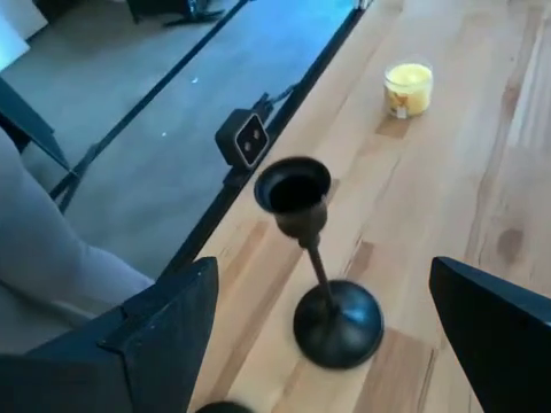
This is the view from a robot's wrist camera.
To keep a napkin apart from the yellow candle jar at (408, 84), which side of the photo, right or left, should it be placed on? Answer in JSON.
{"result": "left"}

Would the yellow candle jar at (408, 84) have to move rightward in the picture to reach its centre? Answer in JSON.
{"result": "no"}

